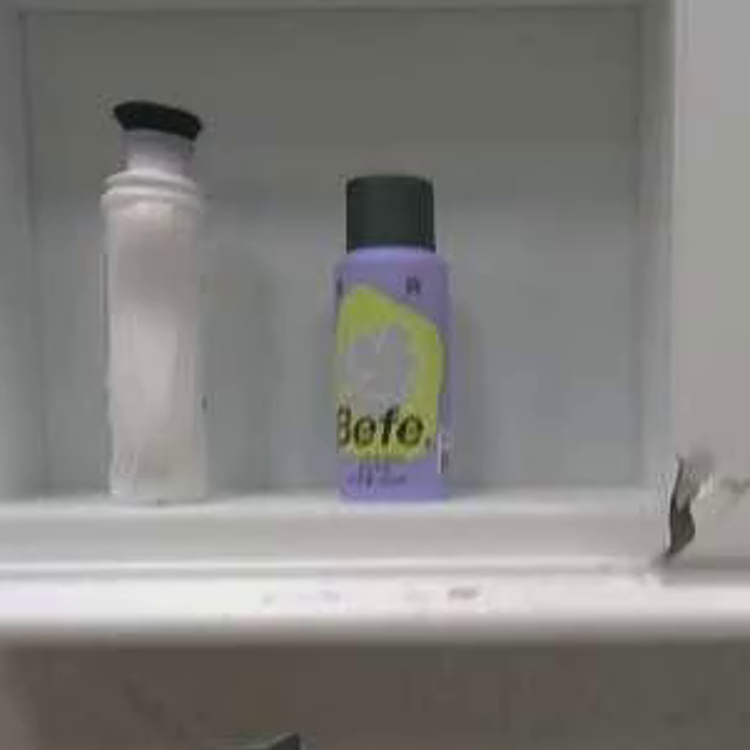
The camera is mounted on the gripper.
Tip to tip, the white bottle at pixel [153, 302] measures about one hundred forty-seven millimetres.
At full length, the purple bottle at pixel [394, 337] measures close to one hundred twenty millimetres.
The breadth of the purple bottle at pixel [394, 337] is about forty-two millimetres.
